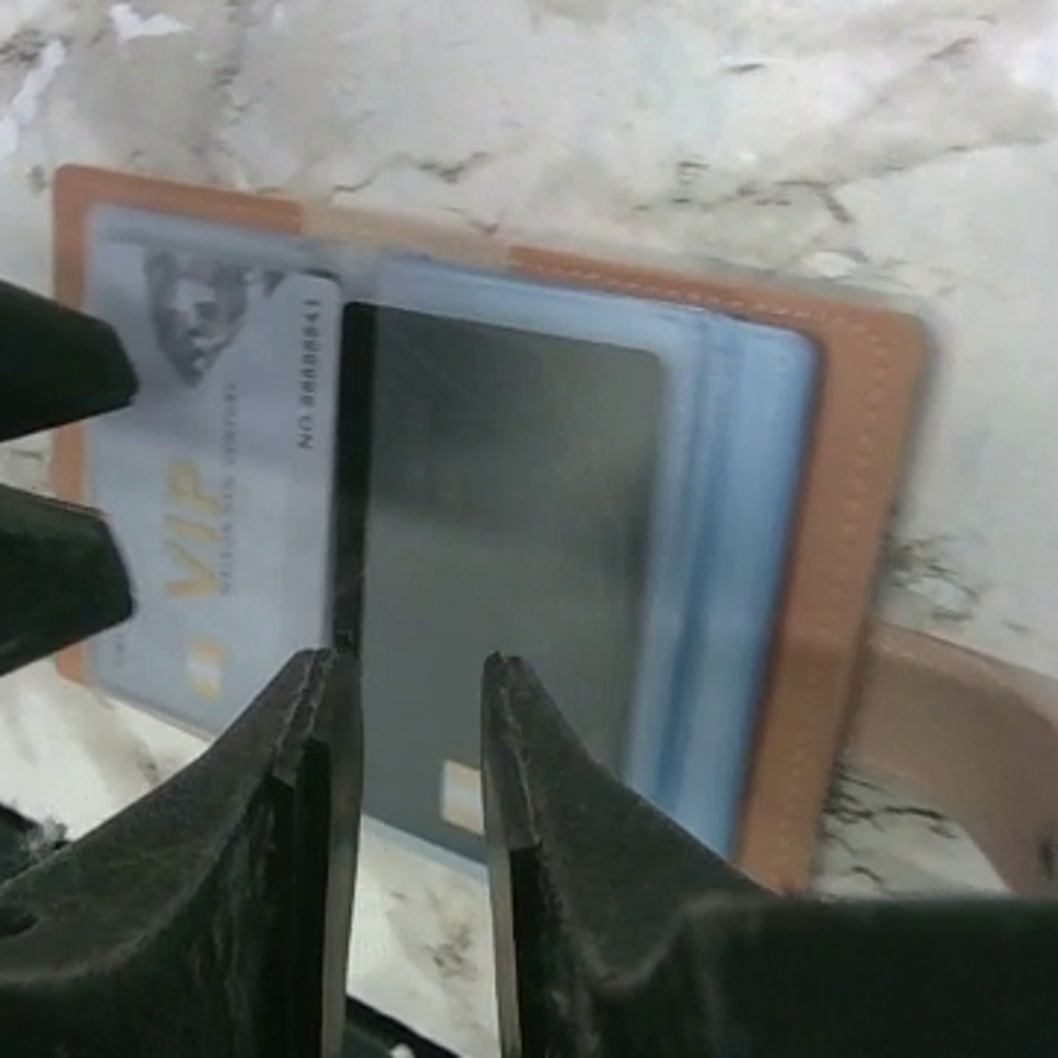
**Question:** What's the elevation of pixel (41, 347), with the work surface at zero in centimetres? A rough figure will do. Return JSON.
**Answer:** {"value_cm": 4}

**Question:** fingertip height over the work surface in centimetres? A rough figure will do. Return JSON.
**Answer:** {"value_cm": 5}

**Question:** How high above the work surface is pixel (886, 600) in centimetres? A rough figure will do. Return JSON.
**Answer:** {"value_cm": 0}

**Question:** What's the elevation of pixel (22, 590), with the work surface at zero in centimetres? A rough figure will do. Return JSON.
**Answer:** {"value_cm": 8}

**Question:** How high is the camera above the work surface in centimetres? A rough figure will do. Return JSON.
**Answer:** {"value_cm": 16}

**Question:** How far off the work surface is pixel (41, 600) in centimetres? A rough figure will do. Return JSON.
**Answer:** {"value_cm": 8}

